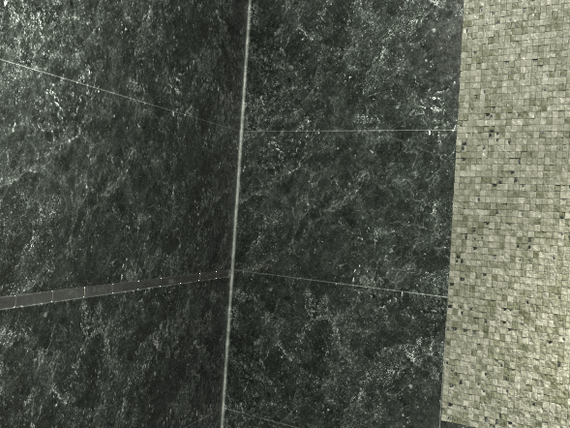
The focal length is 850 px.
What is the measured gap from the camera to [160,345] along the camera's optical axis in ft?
9.58

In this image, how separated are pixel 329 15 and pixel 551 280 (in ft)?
4.34

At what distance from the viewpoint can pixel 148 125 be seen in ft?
9.03

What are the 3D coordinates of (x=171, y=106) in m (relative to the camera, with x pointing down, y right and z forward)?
(-0.35, -0.36, 2.89)

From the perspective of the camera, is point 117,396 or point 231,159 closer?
point 117,396

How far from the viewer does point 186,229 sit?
120 inches

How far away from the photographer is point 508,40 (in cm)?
259

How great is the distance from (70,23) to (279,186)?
116 centimetres

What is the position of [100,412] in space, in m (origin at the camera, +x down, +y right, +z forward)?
(0.57, -0.52, 2.59)

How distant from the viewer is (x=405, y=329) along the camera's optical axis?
284 cm

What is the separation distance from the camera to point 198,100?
121 inches

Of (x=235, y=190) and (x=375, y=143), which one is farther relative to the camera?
(x=235, y=190)

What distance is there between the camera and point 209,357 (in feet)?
10.9

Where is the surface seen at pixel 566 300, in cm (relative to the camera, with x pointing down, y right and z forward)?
(26, 83, 241)

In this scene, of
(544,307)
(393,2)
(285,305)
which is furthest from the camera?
(285,305)

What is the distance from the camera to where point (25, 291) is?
2.23 m

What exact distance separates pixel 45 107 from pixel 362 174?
1.14 m

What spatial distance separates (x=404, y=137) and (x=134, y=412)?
124 centimetres

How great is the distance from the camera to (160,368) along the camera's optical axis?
293 centimetres

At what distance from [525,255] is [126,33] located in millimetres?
1351

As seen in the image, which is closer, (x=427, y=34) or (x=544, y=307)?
(x=544, y=307)

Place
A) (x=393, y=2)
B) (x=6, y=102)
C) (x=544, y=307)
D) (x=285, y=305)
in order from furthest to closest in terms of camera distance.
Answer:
1. (x=285, y=305)
2. (x=393, y=2)
3. (x=544, y=307)
4. (x=6, y=102)

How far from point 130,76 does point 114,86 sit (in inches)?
3.6
